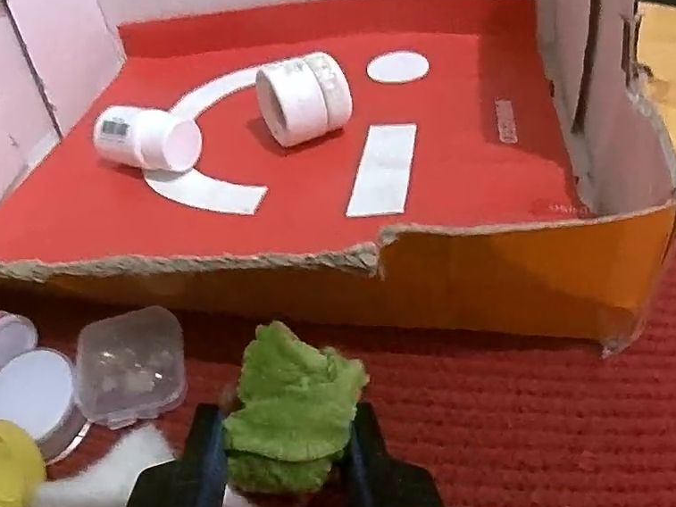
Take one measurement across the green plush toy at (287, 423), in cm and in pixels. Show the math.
Real size ≈ 3.4 cm
Endpoints: (266, 495), (312, 345)
Size in the image = √((312 − 266)² + (495 − 345)²) = 157 px
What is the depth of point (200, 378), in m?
0.17
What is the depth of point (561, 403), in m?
0.14
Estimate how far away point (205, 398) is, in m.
0.16
